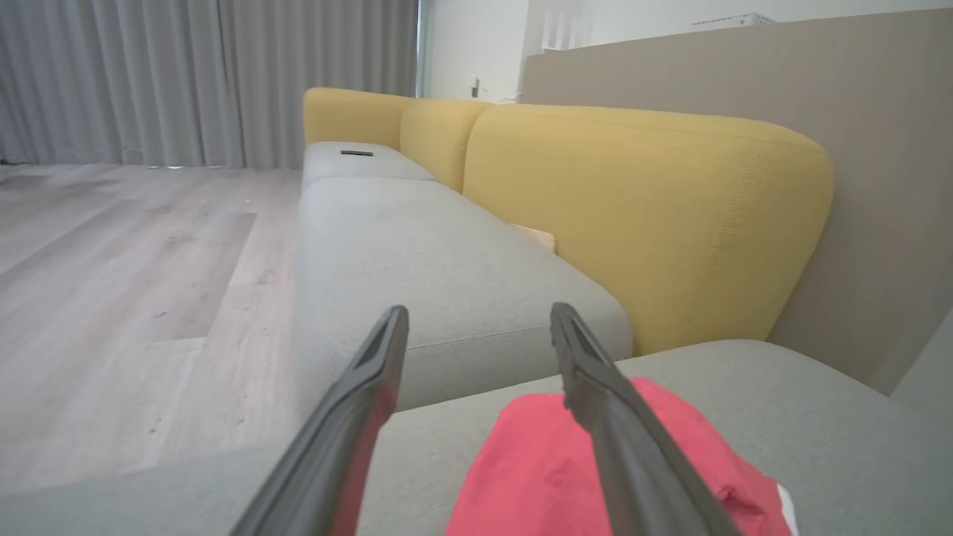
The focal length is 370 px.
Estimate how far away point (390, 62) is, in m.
3.119
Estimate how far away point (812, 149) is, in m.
0.589
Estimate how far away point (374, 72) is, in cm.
311.0
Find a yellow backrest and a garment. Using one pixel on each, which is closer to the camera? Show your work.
Yellow backrest: at (680, 198), depth ≈ 61.9 cm
Garment: at (531, 493), depth ≈ 22.0 cm
Compare the depths: 22.0 < 61.9
Closer to the camera: garment
